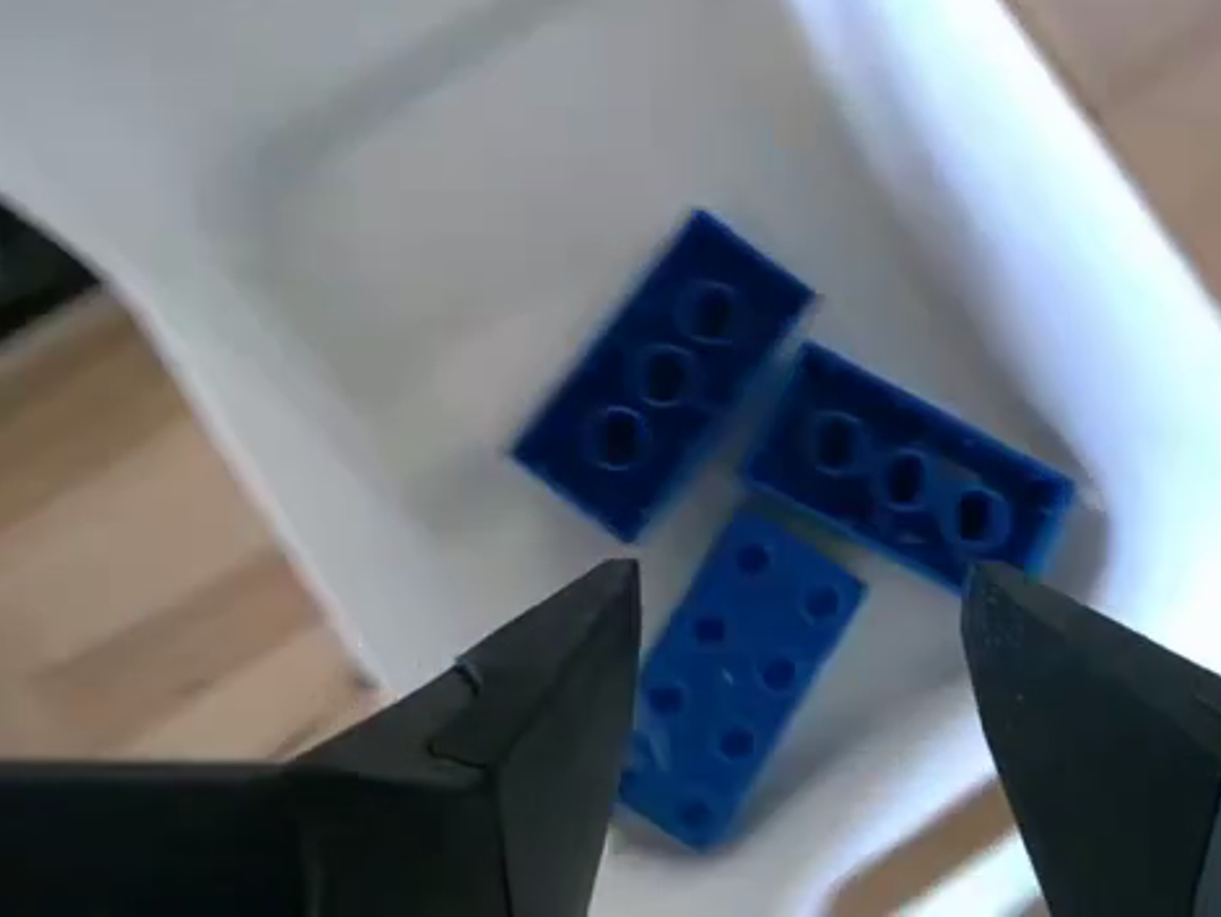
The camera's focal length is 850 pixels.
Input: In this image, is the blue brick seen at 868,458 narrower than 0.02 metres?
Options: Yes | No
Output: No
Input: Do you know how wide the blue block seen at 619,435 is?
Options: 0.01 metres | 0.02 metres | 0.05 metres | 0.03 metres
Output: 0.03 metres
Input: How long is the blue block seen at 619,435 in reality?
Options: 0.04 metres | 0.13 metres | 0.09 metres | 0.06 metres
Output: 0.06 metres
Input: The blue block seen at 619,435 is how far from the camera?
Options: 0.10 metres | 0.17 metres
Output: 0.17 metres
